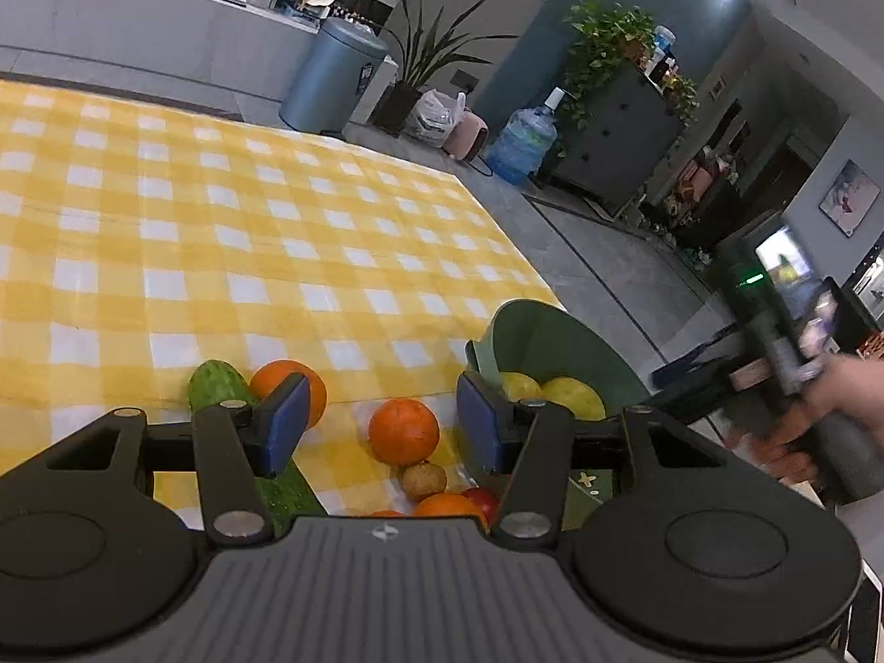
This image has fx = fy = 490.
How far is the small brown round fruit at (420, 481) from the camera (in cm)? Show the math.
Physical span ≈ 2.6 cm
Endpoints: (402, 490), (444, 471)
Apparent span = √((444 − 402)² + (490 − 471)²) = 46 px
Depth = focal length × physical span / apparent span = 490 × 2.6 / 46 = 27.7 cm
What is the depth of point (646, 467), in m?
0.068
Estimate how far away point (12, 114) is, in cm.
32.4
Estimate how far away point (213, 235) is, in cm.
36.0
